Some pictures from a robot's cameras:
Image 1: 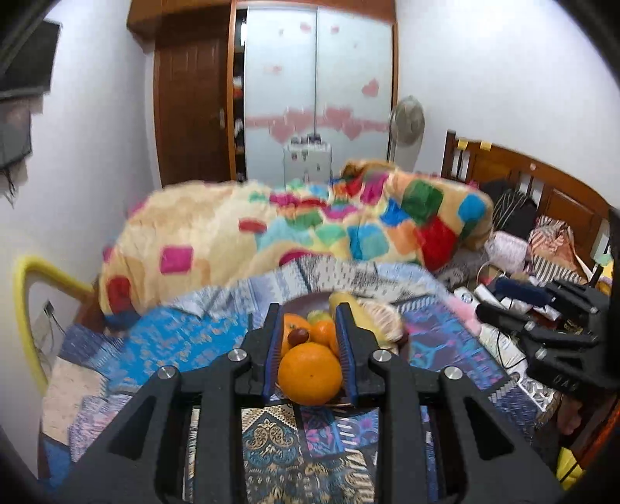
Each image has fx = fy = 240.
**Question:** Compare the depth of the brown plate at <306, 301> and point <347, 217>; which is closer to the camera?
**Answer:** It looks like the brown plate at <306, 301> is nearer.

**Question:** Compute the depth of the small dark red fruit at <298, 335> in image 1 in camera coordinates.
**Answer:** Roughly 0.23 metres from the viewpoint.

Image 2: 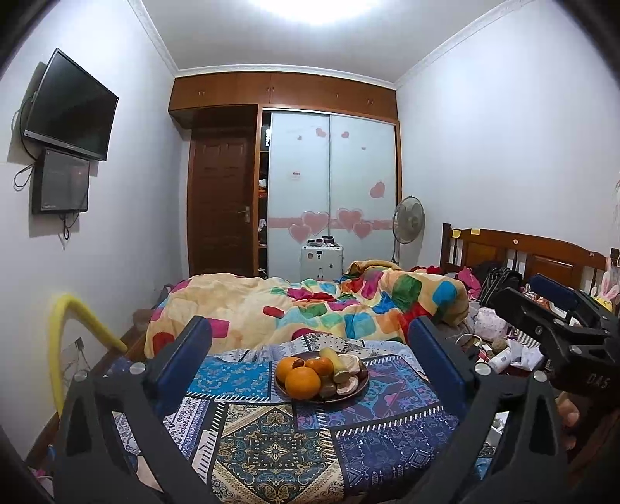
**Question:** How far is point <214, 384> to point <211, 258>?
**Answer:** About 2.59 metres apart.

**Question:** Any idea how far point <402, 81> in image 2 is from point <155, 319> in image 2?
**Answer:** Roughly 3.05 metres.

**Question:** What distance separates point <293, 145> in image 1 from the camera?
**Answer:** Estimated at 1.69 metres.

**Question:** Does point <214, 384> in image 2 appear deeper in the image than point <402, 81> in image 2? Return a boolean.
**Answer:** False

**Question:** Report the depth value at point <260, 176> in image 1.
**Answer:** Maybe 2.01 metres.

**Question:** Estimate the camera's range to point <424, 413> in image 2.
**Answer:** The depth is 0.32 metres.

